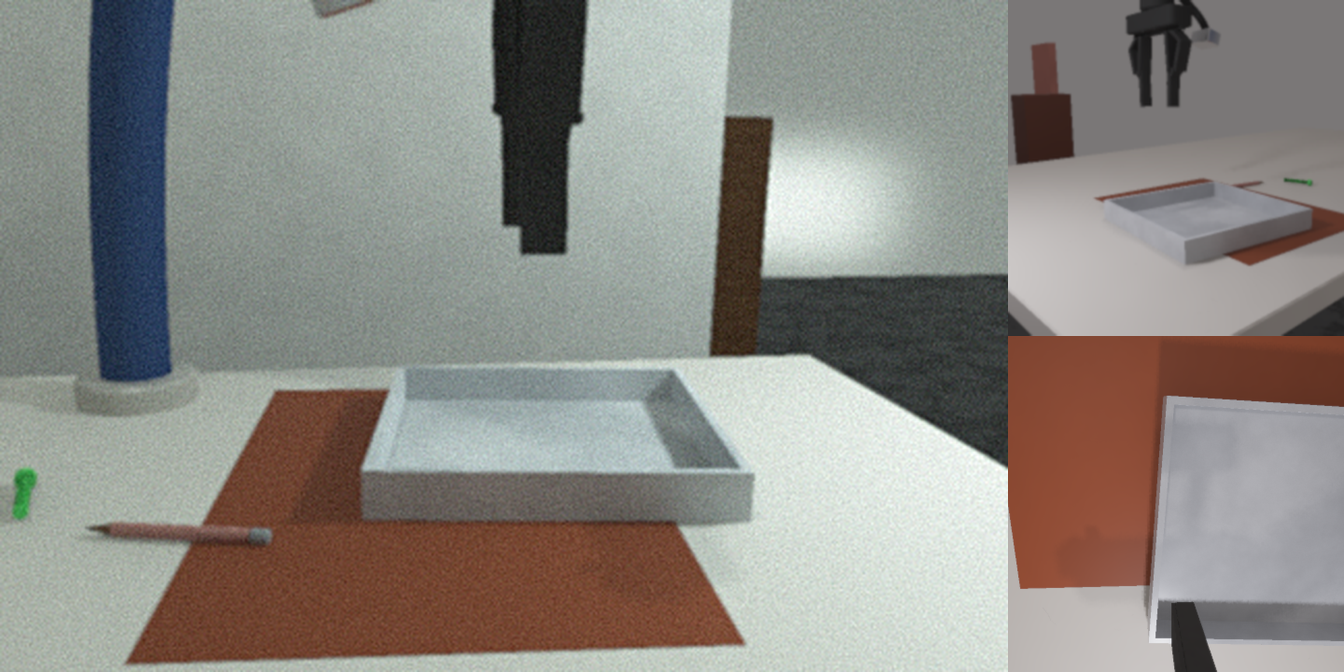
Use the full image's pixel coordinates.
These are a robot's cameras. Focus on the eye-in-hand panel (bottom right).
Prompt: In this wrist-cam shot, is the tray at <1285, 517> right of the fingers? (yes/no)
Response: Yes.

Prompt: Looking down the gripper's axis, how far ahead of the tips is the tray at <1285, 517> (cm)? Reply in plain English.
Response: Measured along the approach axis, the fingertips are short of the tray at <1285, 517> by 16.5cm.

